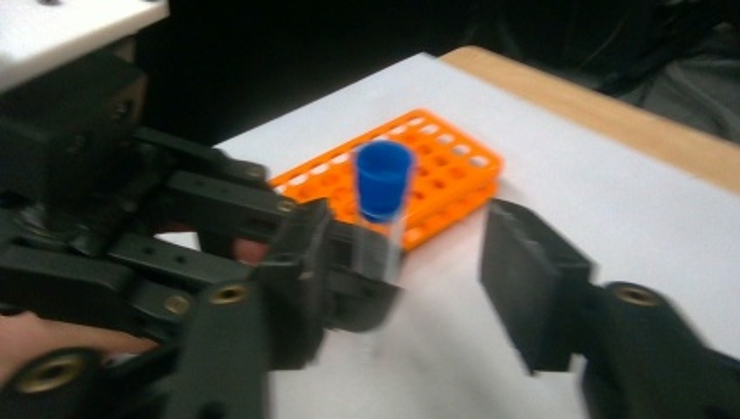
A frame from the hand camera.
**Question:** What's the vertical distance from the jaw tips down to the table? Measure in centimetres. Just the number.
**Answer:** 18.3

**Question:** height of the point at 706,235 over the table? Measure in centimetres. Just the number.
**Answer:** 0.0

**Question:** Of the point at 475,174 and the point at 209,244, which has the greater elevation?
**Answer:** point at 209,244

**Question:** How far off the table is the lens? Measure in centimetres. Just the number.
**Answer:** 26.9

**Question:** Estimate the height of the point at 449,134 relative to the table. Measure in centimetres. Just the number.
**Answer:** 4.8

